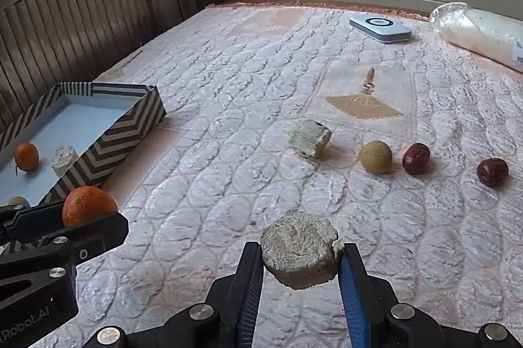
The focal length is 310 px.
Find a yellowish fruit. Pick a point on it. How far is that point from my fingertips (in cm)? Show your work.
Where the fingertips would meet: pixel (296, 260), depth ≈ 12.9 cm
Yellowish fruit: pixel (374, 156), depth ≈ 21.4 cm
Forward = object depth - fingertip depth = 21.4 - 12.9 = 8.5 cm
Right of the fingertips ≈ 5.5 cm
Down from the fingertips ≈ -4.9 cm
Distance = √(forward² + right² + down²) = √(8.5² + 5.5² + (-4.9)²) = 11.2 cm
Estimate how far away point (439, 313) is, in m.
0.14
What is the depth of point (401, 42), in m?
0.40
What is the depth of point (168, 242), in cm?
19.4
